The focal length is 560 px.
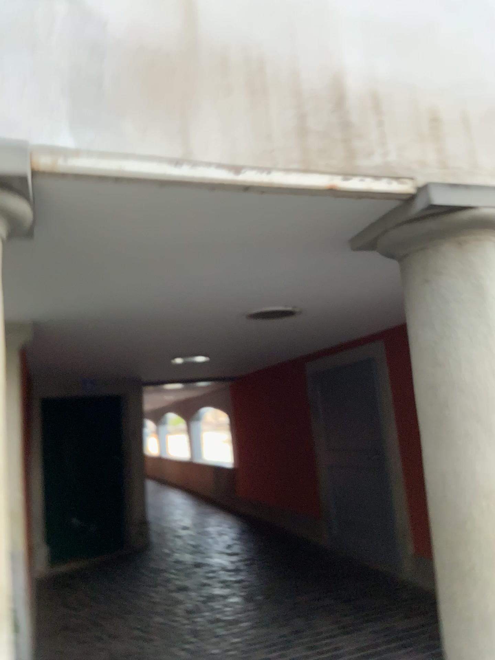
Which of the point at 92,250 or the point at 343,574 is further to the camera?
the point at 343,574

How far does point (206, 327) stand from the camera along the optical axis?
13.2 feet

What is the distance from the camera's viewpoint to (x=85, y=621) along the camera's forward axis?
4.13 m

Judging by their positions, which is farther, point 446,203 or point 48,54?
point 446,203

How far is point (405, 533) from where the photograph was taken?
473 centimetres

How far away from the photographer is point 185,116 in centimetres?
157

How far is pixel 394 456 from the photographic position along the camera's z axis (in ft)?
15.6

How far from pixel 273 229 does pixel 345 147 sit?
417 mm

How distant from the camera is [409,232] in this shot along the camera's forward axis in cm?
192

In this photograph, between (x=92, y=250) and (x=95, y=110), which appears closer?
(x=95, y=110)

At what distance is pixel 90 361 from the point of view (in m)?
4.96

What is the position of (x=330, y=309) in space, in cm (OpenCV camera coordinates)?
(55, -9, 367)

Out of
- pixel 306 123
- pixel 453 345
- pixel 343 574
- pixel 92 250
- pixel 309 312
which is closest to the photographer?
pixel 306 123

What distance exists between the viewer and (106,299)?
2.94 m

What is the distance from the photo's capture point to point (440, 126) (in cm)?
190

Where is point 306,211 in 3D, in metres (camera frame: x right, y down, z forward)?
(0.21, -0.38, 1.89)

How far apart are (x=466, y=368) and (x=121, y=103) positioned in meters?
1.31

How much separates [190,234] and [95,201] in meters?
0.43

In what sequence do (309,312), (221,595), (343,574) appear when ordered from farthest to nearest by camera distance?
(343,574) > (221,595) > (309,312)

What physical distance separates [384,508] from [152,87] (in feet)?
14.4

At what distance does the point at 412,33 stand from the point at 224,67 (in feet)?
2.48

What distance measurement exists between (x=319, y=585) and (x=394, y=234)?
12.0 ft

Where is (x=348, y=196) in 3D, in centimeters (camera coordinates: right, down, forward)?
(33, -41, 178)
